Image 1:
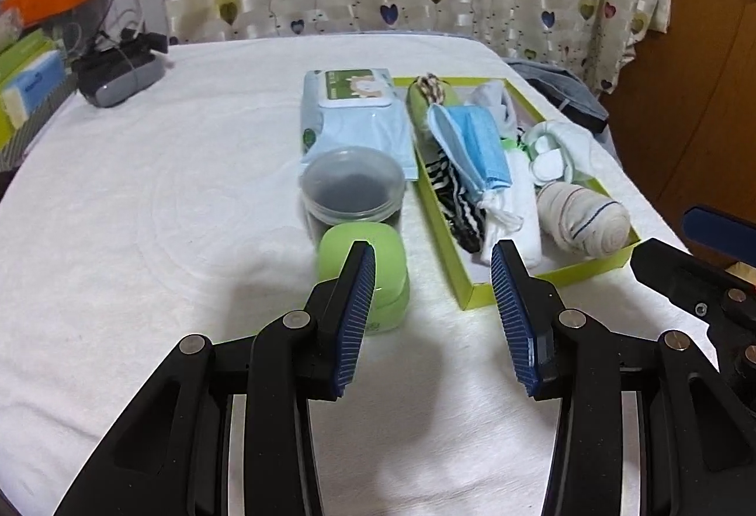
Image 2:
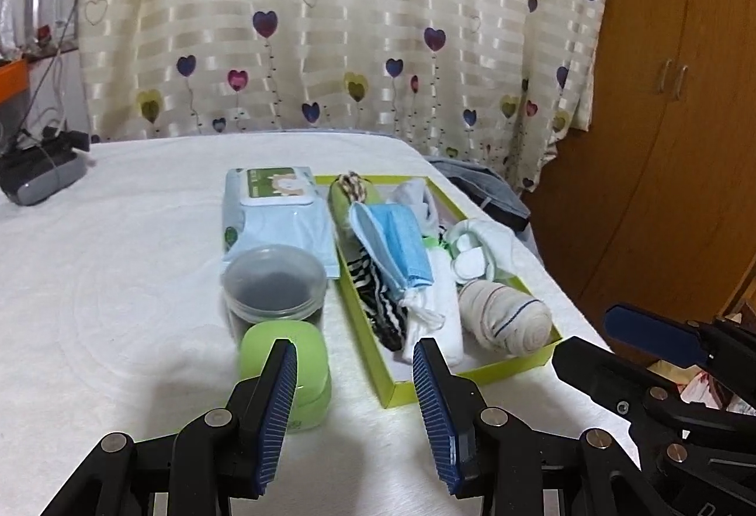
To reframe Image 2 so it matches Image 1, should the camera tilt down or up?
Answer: Down.
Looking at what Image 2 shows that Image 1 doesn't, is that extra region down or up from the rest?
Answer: Up.
